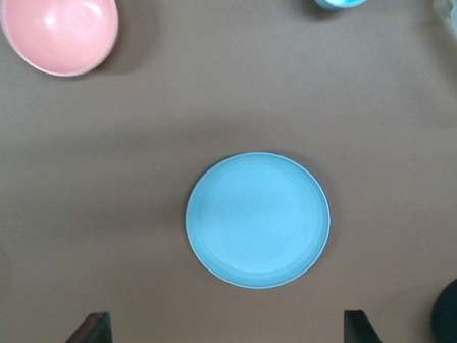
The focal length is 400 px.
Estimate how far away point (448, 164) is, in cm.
55.3
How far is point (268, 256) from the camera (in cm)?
58.3
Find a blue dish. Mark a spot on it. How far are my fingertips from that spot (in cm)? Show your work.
Where the fingertips would meet: pixel (229, 316), depth ≈ 16.4 cm
Blue dish: pixel (256, 219), depth ≈ 57.2 cm
Forward = object depth - fingertip depth = 57.2 - 16.4 = 40.8 cm
Right of the fingertips ≈ 1.2 cm
Down from the fingertips ≈ 0.8 cm
Total distance = sqrt(forward^2 + right^2 + down^2) = sqrt(40.8^2 + 1.2^2 + 0.8^2) = 40.8 cm
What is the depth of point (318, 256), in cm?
57.9
